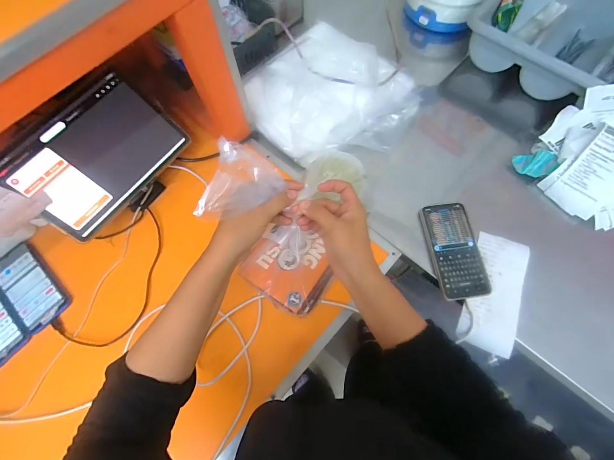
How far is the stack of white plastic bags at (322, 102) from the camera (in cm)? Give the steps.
Endpoints: (276, 56), (387, 148)
Actual span ≈ 29.1 cm
Span in the image = √((387 - 276)² + (148 - 56)²) = 144 px
Focal length ≈ 290 px
Depth = focal length · actual span / span in the image = 290 · 29.1 / 144 = 58.6 cm
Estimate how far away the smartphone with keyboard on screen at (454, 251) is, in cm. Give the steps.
Endpoints: (437, 204), (469, 298)
Actual span ≈ 17.3 cm
Span in the image = √((469 - 437)² + (298 - 204)²) = 99 px
Depth = focal length · actual span / span in the image = 290 · 17.3 / 99 = 50.7 cm
